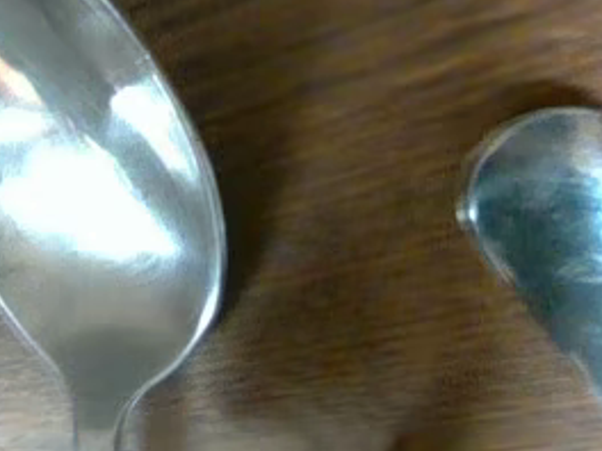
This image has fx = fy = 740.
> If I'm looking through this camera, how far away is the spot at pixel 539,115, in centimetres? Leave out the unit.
8.0
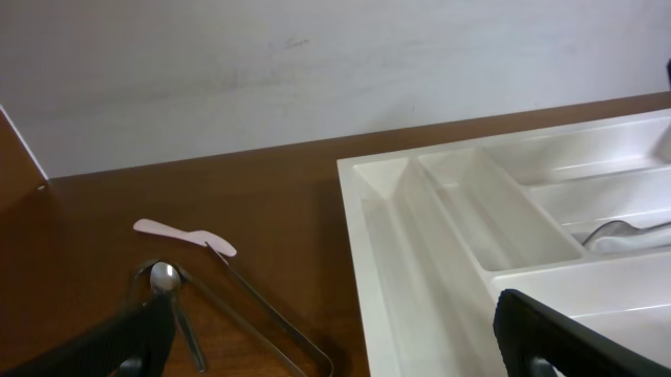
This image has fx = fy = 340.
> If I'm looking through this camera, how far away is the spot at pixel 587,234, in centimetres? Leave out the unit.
33.7
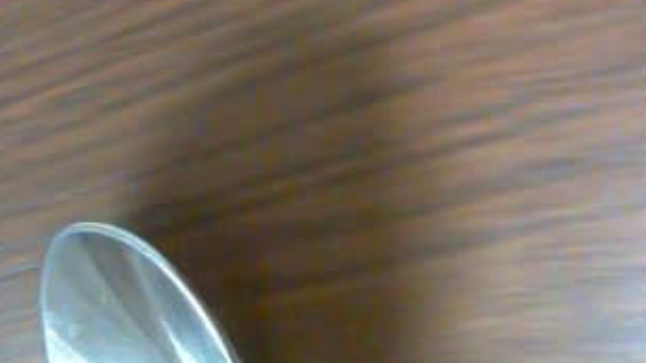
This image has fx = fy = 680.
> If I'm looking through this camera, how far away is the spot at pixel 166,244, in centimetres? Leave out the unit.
10.0
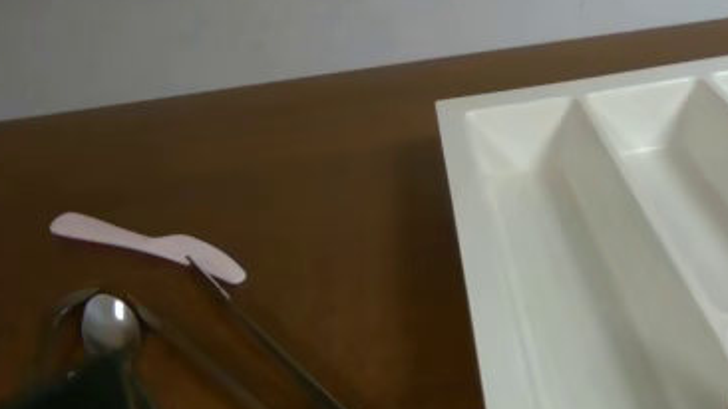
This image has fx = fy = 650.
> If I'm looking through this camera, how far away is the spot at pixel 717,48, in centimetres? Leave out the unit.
51.8
